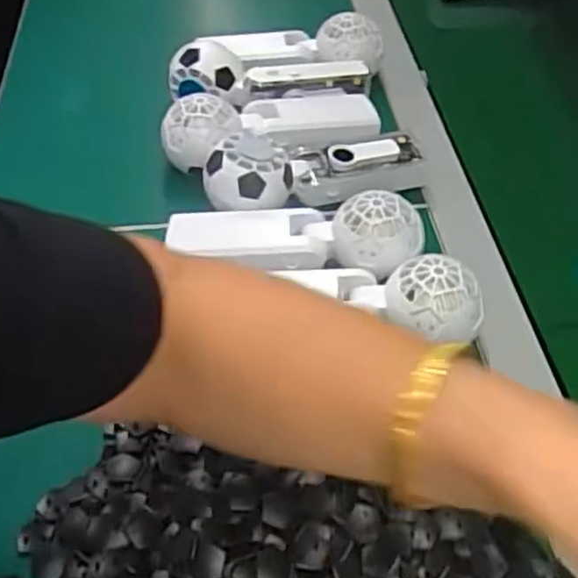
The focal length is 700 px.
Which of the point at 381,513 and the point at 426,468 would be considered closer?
the point at 426,468

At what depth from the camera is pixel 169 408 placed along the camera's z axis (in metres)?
0.300

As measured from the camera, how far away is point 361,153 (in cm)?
53.2

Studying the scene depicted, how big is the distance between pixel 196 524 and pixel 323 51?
441 millimetres

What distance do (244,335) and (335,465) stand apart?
0.199 ft

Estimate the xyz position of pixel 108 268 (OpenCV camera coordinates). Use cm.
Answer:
(-6.6, -0.8, 25.9)

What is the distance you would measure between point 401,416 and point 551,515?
55 millimetres

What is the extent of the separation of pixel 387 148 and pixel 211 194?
14.2 centimetres

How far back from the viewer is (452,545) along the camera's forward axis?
358 mm

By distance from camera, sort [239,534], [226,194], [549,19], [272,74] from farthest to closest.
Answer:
1. [549,19]
2. [272,74]
3. [226,194]
4. [239,534]

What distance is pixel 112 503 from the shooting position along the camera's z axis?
37.7 cm

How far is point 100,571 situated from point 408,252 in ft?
0.838

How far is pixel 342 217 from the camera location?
46.6cm

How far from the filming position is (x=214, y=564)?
35.3cm

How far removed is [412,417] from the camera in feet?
0.769

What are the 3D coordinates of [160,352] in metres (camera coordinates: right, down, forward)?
(-0.052, 0.025, 0.290)

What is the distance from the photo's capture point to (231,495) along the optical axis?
37.1 centimetres

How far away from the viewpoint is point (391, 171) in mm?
524

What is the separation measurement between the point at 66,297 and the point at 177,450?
0.164 m

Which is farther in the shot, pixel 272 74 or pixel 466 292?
pixel 272 74

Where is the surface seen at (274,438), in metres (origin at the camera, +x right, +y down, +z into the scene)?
(-0.005, 0.058, 0.276)

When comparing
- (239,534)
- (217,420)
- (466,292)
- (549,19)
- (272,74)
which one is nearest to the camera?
(217,420)

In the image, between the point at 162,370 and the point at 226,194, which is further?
the point at 226,194
